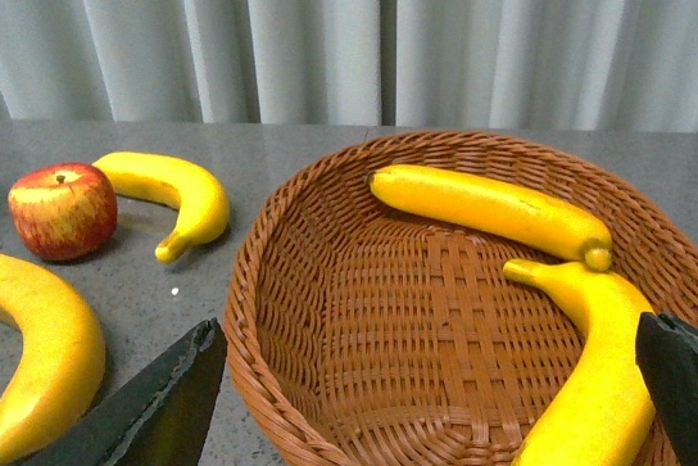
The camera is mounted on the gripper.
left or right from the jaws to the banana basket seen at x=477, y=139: right
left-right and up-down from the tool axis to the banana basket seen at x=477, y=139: right by 3.0 inches; down by 3.5 inches
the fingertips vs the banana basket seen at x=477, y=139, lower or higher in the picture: lower
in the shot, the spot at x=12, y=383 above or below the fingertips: below
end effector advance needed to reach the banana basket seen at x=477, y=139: 12.8 inches
